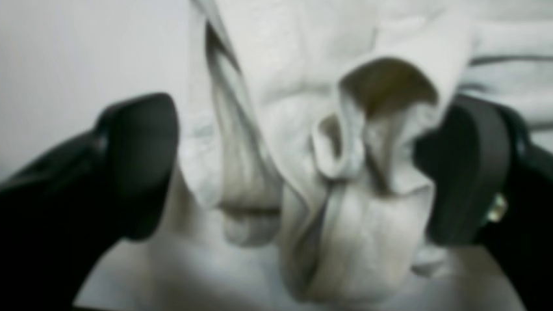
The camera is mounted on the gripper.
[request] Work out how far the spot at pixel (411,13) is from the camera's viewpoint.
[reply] Approximately 8.7 cm.
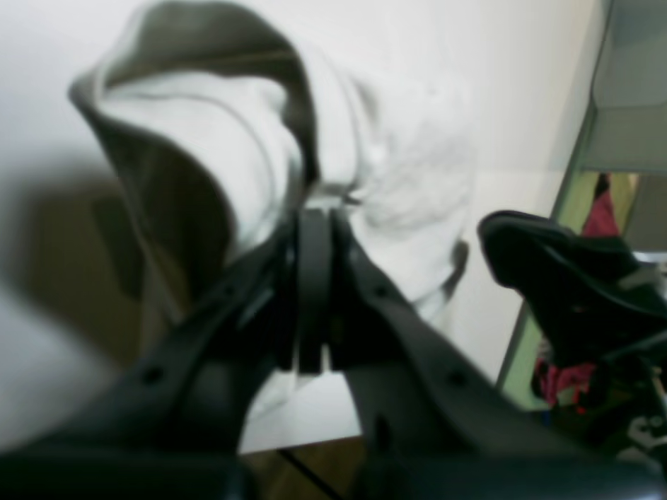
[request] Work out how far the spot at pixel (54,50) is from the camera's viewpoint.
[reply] Approximately 12.2 cm.
